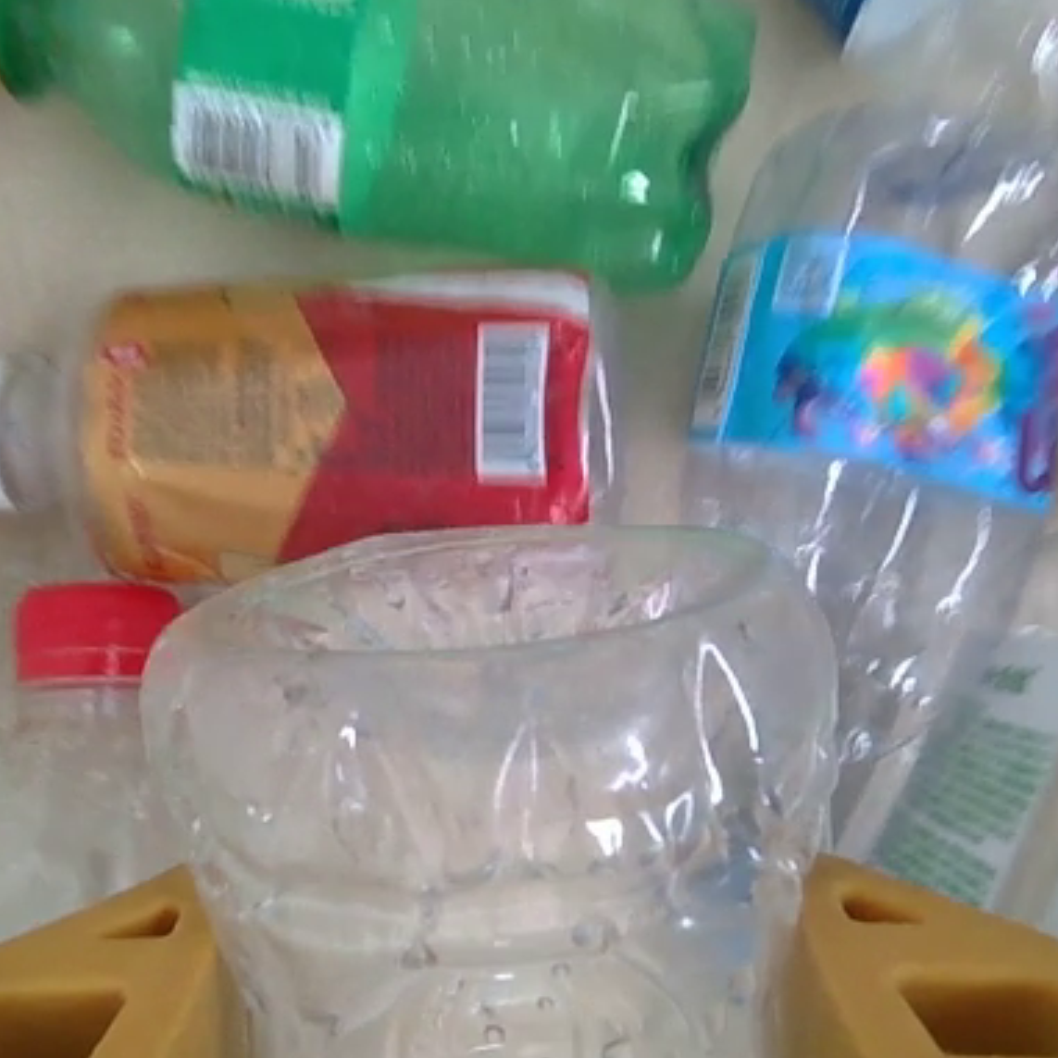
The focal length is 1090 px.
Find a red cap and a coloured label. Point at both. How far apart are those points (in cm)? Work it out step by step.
Red cap: pixel (81, 634), depth: about 20.5 cm
Coloured label: pixel (878, 351), depth: about 18.1 cm
Difference in the image plane: about 15.1 cm
Depth difference = 20.5 - 18.1 = 2.4 cm
Straight-line distance = sqrt(difference in the image plane^2 + depth difference^2) = sqrt(15.1^2 + 2.4^2) = 15.3 cm
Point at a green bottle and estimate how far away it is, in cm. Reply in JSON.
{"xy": [348, 68], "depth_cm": 18.5}
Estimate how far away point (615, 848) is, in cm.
7.9
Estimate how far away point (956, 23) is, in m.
0.20
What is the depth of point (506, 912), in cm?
7.5
